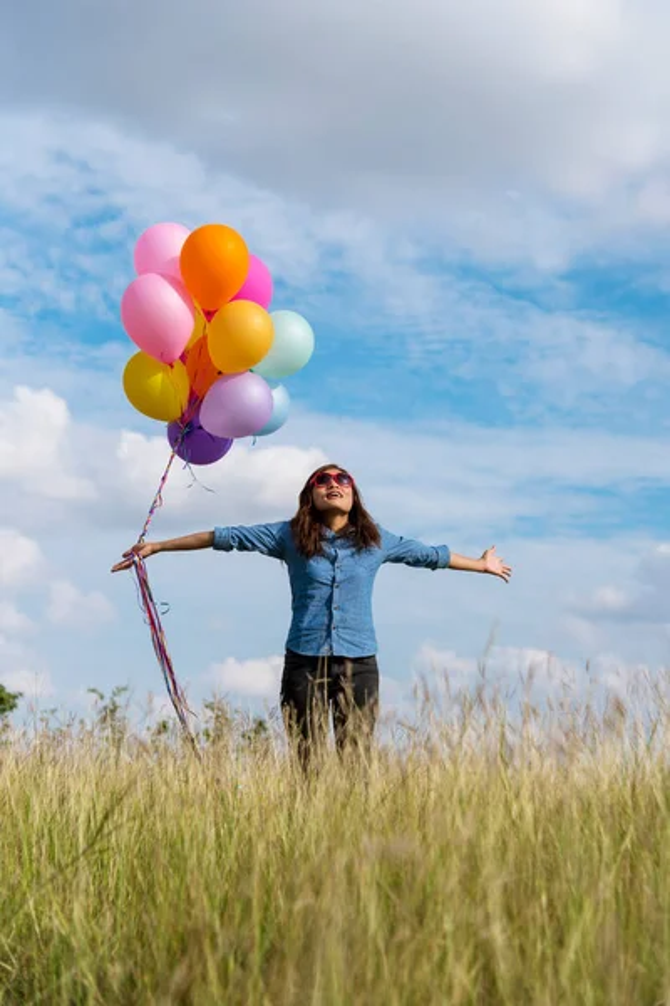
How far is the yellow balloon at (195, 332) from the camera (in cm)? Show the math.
Endpoints: (198, 310), (189, 348)
Real span ≈ 25.1 cm
Span in pixels = √((198 − 189)² + (348 − 310)²) = 39 px
Focal length ≈ 1150 px
Distance from the camera = focal length × real span ÷ span in pixels = 1150 × 25.1 ÷ 39 = 740.1 cm
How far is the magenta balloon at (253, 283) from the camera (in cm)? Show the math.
Endpoints: (252, 254), (233, 300)
Real span ≈ 32.7 cm
Span in pixels = √((252 − 233)² + (300 − 254)²) = 50 px
Distance from the camera = focal length × real span ÷ span in pixels = 1150 × 32.7 ÷ 50 = 752.1 cm
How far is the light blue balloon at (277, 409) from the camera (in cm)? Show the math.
Endpoints: (283, 386), (264, 436)
Real span ≈ 35.7 cm
Span in pixels = √((283 − 264)² + (436 − 386)²) = 53 px
Distance from the camera = focal length × real span ÷ span in pixels = 1150 × 35.7 ÷ 53 = 774.6 cm
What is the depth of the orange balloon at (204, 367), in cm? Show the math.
Endpoints: (205, 335), (200, 400)
Real span ≈ 41.4 cm
Span in pixels = √((205 − 200)² + (400 − 335)²) = 65 px
Distance from the camera = focal length × real span ÷ span in pixels = 1150 × 41.4 ÷ 65 = 732.5 cm
